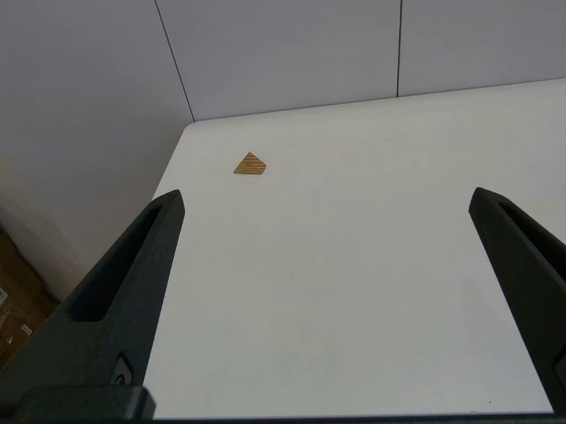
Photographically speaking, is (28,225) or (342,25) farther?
(28,225)

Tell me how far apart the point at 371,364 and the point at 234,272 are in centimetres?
18.3

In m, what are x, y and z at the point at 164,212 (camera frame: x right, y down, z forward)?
(-0.033, 0.000, 0.110)

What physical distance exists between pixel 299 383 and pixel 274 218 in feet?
0.738

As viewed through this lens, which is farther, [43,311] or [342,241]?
[43,311]

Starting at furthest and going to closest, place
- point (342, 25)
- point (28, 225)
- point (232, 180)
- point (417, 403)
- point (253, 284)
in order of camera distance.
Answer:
point (28, 225), point (342, 25), point (232, 180), point (253, 284), point (417, 403)

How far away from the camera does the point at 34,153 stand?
0.827 metres

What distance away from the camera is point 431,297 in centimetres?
37.0

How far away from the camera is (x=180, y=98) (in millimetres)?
741

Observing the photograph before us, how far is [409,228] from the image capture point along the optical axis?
44.7 cm

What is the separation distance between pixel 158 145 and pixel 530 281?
2.627 feet

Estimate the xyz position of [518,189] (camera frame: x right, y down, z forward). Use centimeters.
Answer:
(30.3, -2.8, 47.1)

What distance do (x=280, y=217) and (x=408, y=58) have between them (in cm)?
40.9

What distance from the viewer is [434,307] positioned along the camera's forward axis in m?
0.361

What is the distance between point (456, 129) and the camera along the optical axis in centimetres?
60.2

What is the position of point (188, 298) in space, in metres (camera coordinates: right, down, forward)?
(-0.101, 0.094, 0.417)

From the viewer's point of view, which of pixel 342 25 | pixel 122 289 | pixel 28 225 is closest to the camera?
pixel 122 289

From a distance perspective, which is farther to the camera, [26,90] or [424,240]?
[26,90]

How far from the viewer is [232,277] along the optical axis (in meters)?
0.432

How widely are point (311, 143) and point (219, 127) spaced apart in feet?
0.647

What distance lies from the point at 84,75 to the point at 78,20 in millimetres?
94

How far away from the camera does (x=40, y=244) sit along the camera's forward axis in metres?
1.078

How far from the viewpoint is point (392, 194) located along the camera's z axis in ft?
1.644
